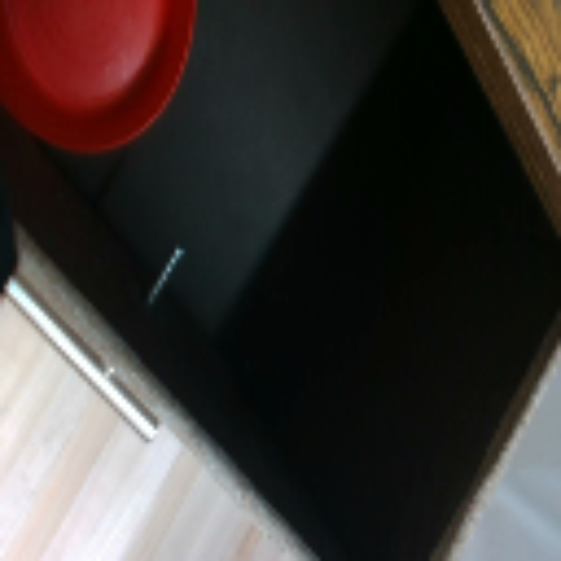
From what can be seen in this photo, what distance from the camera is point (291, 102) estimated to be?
1.195 feet

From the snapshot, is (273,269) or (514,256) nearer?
(514,256)

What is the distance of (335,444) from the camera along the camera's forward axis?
0.285m

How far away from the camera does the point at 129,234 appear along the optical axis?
33.8cm

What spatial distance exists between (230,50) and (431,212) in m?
0.148

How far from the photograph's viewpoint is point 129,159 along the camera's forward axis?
0.334m

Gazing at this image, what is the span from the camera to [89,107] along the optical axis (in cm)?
31.0

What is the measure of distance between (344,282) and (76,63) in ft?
0.606

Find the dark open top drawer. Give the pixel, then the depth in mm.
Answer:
(330,308), 342 mm

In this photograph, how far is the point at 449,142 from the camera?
33.8cm

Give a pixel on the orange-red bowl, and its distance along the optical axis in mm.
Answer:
(89,63), 310 mm

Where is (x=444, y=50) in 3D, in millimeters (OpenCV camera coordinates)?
(110, -116, 368)

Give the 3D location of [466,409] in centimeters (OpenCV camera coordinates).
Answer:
(8.2, 4.3, 24.1)

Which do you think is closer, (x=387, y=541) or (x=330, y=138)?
(x=387, y=541)

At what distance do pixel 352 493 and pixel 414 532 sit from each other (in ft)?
0.126

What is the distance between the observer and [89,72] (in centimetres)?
31.0

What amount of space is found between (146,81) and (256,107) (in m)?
0.074

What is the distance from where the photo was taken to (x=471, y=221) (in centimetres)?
29.3
